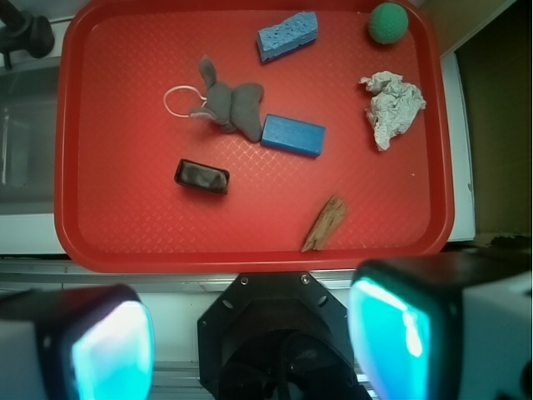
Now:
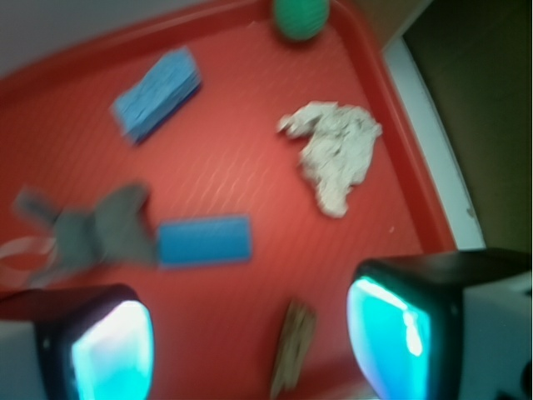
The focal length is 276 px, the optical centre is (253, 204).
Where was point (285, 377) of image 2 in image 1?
[317, 236]
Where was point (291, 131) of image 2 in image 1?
[367, 85]
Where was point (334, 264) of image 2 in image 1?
[369, 180]
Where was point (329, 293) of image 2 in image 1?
[360, 198]
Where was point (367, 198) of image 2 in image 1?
[403, 147]
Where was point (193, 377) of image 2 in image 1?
[256, 221]
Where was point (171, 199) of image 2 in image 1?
[277, 104]
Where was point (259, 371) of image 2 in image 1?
[299, 232]
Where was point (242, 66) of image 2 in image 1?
[346, 37]
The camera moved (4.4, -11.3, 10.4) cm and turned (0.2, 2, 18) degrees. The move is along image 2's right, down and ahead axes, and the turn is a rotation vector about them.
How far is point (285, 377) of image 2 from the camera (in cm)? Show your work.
Same point in image 1: (317, 236)
Lens distortion: too large to triangulate
Depth ≈ 20.1 cm
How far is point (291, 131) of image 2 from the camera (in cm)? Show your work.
Same point in image 1: (367, 85)
Lens distortion: small
Corrected for the turn = (367, 85) rotated by (-0.2, -2, -18) degrees = (314, 60)
Shift in y = 60 - 131 = -71 px
Pixels from centre = 60 - 204 = -144 px
Depth = (focal length × move down - pixels from centre × move ahead) / shift = (276 × (-11.3) - (-144) × 10.4) / (-71) = (-3118.8 - (-1497.6)) / (-71) = -1621.2 / (-71) = 22.8 cm
